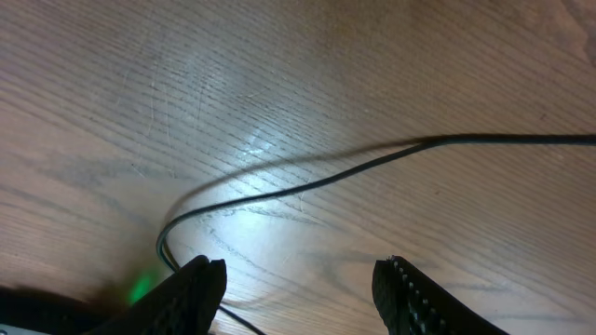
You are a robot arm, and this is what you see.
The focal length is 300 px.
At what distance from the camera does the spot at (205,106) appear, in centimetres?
around 19.3 cm
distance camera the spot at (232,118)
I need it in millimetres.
around 197 mm
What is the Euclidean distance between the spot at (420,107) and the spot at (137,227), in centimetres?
around 23.3 cm
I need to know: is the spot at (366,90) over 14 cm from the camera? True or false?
true
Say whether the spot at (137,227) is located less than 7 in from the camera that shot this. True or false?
false
